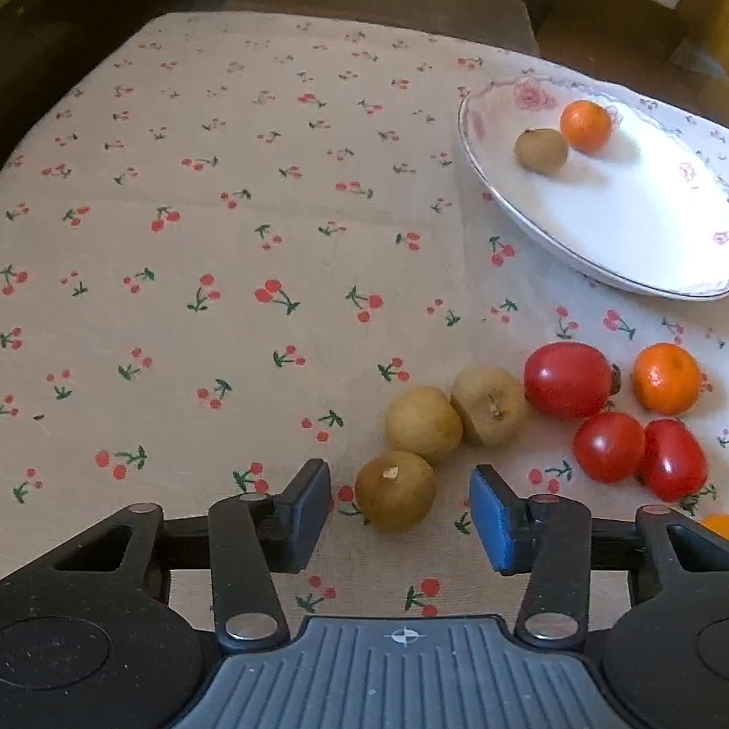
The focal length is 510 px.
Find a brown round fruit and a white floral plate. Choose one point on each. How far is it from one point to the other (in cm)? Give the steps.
Brown round fruit: pixel (396, 483), depth ≈ 15.7 cm
White floral plate: pixel (638, 216), depth ≈ 27.7 cm
Offset in the image plane ≈ 19.1 cm
Depth offset = 27.7 − 15.7 = 12.0 cm
Distance = √(offset in the image plane² + depth offset²) = √(19.1² + 12.0²) = 22.6 cm
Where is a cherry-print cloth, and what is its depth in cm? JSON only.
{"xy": [245, 237], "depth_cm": 21.5}
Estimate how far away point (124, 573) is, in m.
0.066
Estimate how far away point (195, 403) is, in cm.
17.5
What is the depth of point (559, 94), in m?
0.296
